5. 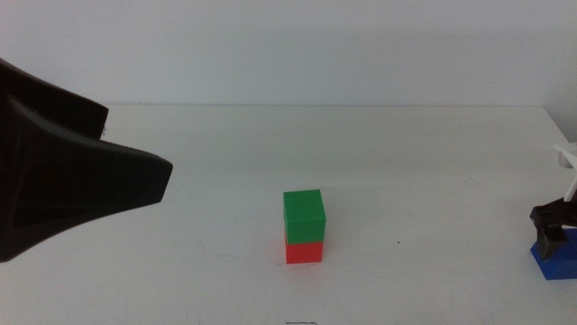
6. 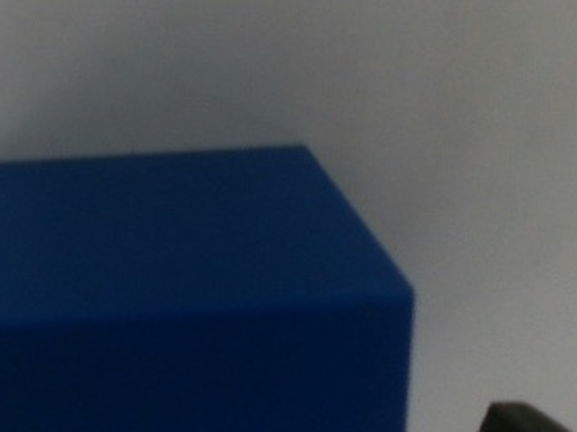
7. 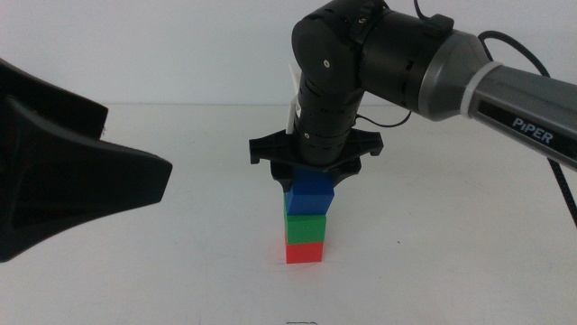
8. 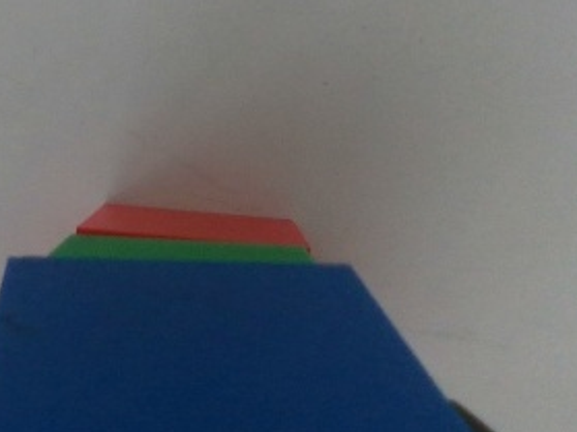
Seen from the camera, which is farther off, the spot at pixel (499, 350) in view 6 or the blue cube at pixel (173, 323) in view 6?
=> spot at pixel (499, 350) in view 6
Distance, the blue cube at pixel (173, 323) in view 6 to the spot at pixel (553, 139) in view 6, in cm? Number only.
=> 8.4
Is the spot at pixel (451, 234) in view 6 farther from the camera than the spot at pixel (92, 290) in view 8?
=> Yes
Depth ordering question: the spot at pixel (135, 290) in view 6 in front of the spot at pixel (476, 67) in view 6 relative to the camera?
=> Yes
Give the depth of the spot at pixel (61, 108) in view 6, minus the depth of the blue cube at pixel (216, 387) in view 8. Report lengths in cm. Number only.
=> 3.0
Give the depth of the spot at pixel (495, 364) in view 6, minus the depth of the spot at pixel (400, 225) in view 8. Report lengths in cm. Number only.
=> -8.1
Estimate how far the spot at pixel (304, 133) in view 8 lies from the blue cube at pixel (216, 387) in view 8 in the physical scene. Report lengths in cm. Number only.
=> 14.4
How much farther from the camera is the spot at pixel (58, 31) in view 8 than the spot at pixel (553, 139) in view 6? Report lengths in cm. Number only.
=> 7.9
